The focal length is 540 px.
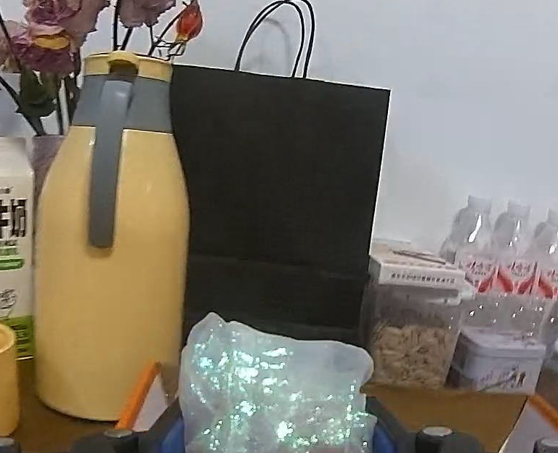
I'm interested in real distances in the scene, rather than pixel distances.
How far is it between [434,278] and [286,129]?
219 millimetres

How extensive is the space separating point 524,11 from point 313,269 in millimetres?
478

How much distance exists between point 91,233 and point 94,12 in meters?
0.22

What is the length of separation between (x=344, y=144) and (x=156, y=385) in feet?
1.03

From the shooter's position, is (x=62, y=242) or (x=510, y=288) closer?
(x=62, y=242)

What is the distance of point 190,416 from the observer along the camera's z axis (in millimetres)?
128

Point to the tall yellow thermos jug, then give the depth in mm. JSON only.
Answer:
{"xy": [111, 255], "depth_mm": 414}

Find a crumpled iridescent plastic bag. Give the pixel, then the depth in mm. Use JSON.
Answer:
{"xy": [275, 430], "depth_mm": 123}

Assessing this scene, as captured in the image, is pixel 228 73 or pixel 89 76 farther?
pixel 228 73

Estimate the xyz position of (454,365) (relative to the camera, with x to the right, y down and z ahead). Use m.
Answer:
(0.215, 0.167, 0.623)

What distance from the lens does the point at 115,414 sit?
435 millimetres

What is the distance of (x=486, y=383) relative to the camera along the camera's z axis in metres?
0.59

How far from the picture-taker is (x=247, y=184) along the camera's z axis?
57.3cm

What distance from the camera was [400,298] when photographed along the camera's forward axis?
566 mm

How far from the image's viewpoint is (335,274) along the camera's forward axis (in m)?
0.58

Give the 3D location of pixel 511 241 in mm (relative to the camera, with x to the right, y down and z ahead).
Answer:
(314, 16, 688)

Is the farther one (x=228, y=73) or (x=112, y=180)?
(x=228, y=73)

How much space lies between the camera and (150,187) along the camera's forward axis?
431 mm

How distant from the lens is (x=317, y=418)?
4.97 inches
